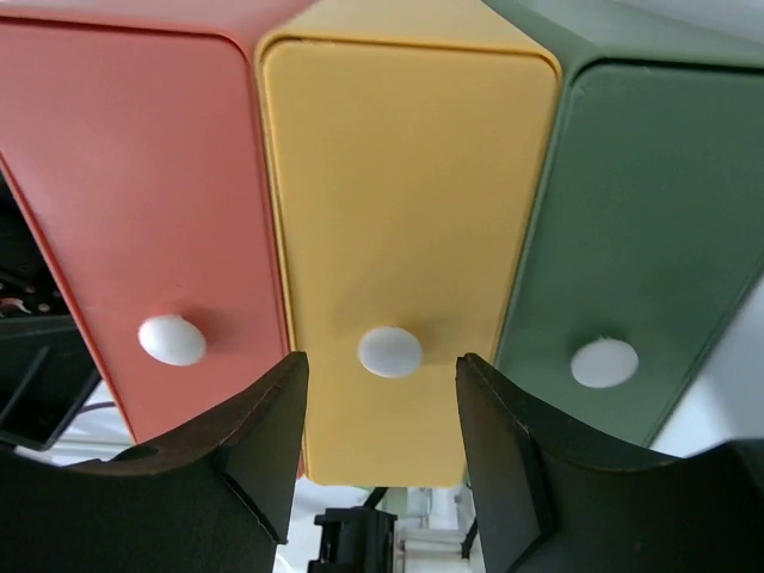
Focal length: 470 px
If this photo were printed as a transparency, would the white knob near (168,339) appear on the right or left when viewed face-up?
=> left
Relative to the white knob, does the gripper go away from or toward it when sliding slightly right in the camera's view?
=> away from
